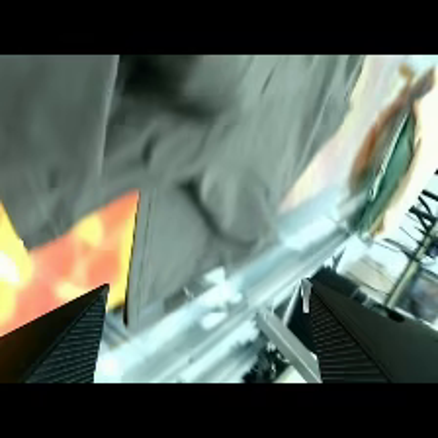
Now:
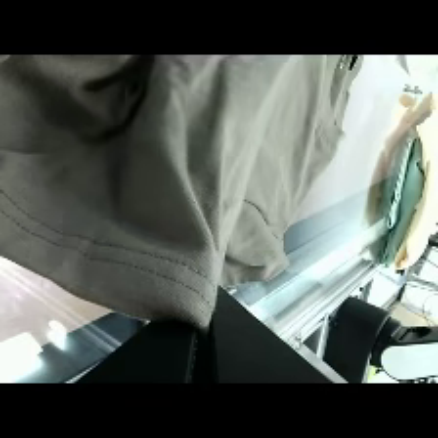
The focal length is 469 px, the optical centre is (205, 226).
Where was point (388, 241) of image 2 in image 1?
[365, 211]
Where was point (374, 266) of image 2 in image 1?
[348, 235]
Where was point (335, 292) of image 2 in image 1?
[308, 260]
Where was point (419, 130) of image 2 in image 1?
[415, 104]
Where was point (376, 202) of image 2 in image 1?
[360, 173]
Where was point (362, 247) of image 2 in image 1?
[340, 217]
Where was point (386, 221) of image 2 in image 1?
[368, 192]
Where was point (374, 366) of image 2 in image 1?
hidden
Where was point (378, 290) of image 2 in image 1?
[347, 256]
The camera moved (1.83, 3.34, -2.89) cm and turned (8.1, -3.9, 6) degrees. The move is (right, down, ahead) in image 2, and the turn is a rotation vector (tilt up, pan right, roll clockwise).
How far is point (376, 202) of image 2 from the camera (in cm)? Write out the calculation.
Same point in image 1: (360, 173)
Lens distortion: small
Without the rotation = (360, 173) rotated by (-8.1, 3.9, -6) degrees = (392, 221)
Disparity in y = 221 - 202 = 19 px
Pixels from centre = 221 - 226 = -5 px
Depth = (focal length * move down - pixels from centre * move ahead) / disparity = (469 * 3.34 - (-5) * (-2.89)) / 19 = (1566.46 - 14.45) / 19 = 1552.01 / 19 = 81.7 cm
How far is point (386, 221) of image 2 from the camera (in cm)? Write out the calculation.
Same point in image 1: (368, 192)
Lens distortion: small
Without the rotation = (368, 192) rotated by (-8.1, 3.9, -6) degrees = (403, 239)
Disparity in y = 239 - 221 = 18 px
Pixels from centre = 239 - 226 = 13 px
Depth = (focal length * move down - pixels from centre * move ahead) / disparity = (469 * 3.34 - 13 * (-2.89)) / 18 = (1566.46 - (-37.57)) / 18 = 1604.03 / 18 = 89.1 cm
